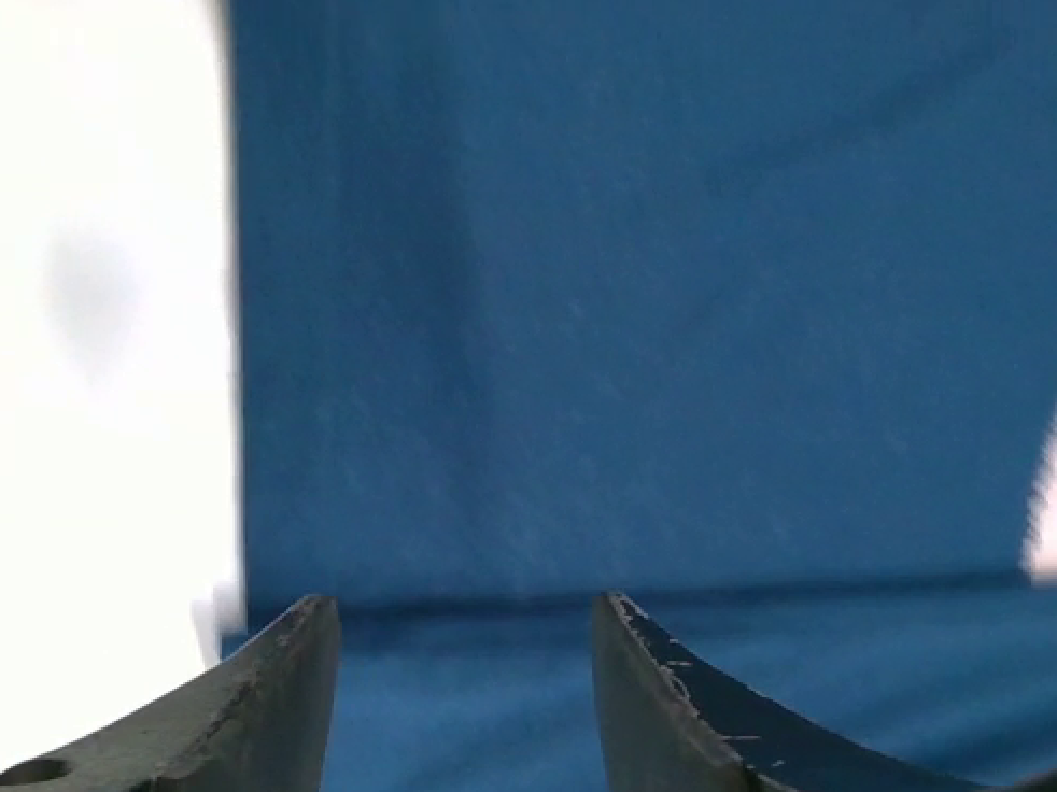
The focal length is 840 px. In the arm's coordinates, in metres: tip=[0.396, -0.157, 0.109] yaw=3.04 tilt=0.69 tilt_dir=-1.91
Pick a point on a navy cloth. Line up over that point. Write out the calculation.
Navy cloth: at (700, 304)
Spot straight below the gripper: (398, 505)
Offset right in the picture ≈ 0.091 m
Offset up in the picture ≈ 0.057 m
Picture right, in the arm's axes = (cos(yaw), sin(yaw)) = (cos(3.04), sin(3.04)) = (-0.995, 0.101)
Picture up, in the arm's axes = (-sin(yaw), cos(yaw)) = (-0.101, -0.995)
Move = offset right × picture right + offset up × picture up = 0.091 × (-0.995, 0.101) + 0.057 × (-0.101, -0.995) = (-0.096, -0.048) m
New position = tip + move = (0.396, -0.157) + (-0.096, -0.048) = (0.300, -0.205) m
Length of the move = √((-0.096)² + (-0.048)²) = 0.107 m
Lined up before moving (within 0.02 m)? 0.107 ≥ 0.02, so no
